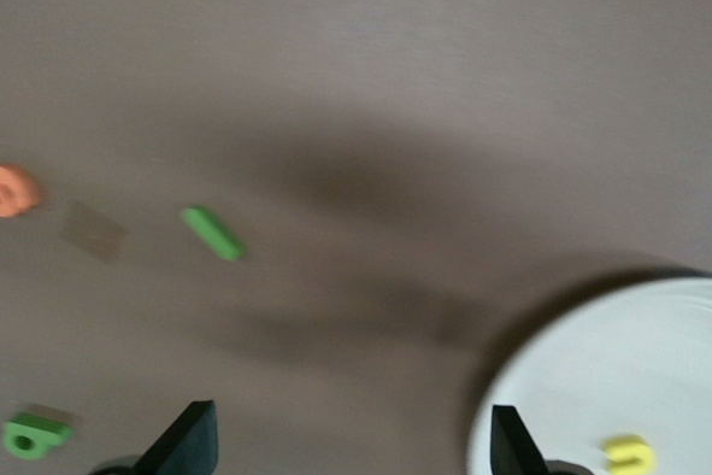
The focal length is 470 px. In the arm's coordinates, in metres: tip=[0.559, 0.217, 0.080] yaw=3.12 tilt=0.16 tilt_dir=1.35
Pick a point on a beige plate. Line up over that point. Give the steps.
Beige plate: pixel (675, 352)
Going straight down, the gripper lands at: (371, 315)
Gap right in the picture ~ 0.158 m
Gap up in the picture ~ -0.021 m
Picture right, in the arm's axes = (cos(yaw), sin(yaw)) = (cos(3.12), sin(3.12)) = (-1.000, 0.022)
Picture up, in the arm's axes = (-sin(yaw), cos(yaw)) = (-0.022, -1.000)
Move = gap right * picture right + gap up * picture up = 0.158 * (-1.000, 0.022) + (-0.021) * (-0.022, -1.000) = (-0.158, 0.024) m
Target = tip + move = (0.559, 0.217) + (-0.158, 0.024) = (0.401, 0.241) m
Distance to move = sqrt((-0.158)**2 + 0.024**2) = 0.160 m
Already lined up (within 0.02 m)? 0.160 >= 0.02, so no
